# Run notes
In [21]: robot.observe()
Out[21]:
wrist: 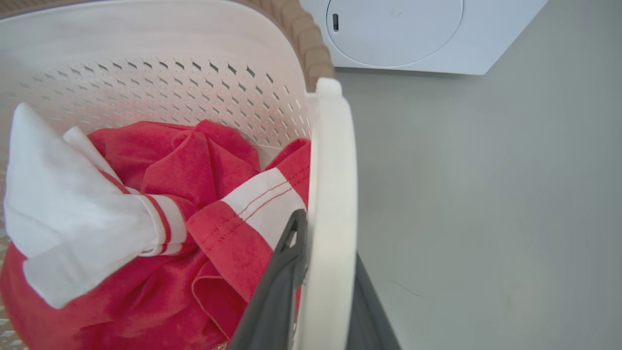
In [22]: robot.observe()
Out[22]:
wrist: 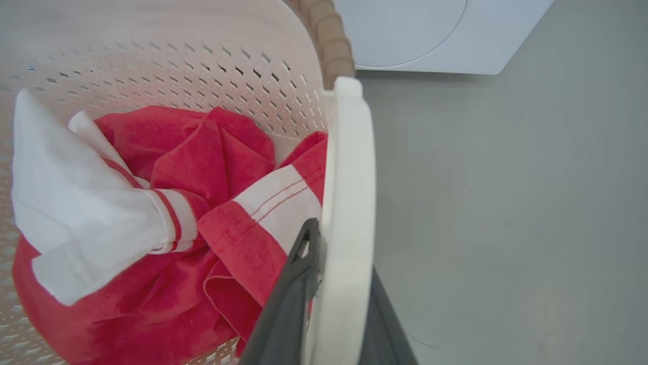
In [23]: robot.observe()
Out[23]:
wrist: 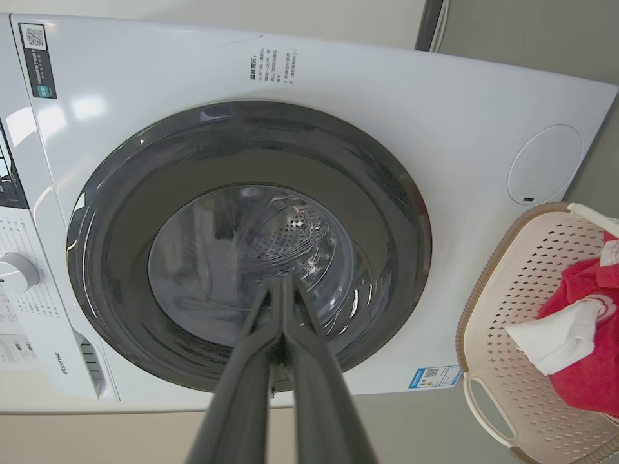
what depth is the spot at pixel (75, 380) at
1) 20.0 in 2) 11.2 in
1)
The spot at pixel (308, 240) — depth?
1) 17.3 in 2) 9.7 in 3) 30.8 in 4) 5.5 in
1)
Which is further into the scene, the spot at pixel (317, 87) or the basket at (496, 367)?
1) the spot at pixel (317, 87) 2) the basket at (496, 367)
2)
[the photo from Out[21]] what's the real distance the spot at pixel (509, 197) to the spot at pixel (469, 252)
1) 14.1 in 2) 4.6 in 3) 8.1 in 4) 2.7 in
4)
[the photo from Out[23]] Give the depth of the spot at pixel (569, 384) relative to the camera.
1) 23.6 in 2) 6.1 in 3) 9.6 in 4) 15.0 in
4)
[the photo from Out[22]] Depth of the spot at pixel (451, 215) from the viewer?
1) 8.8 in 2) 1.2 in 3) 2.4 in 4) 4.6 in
1)
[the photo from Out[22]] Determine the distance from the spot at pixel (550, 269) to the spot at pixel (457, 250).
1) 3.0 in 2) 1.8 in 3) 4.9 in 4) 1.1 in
1)
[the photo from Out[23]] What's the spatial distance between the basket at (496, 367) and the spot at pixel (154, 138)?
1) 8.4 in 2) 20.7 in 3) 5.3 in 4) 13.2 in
2)
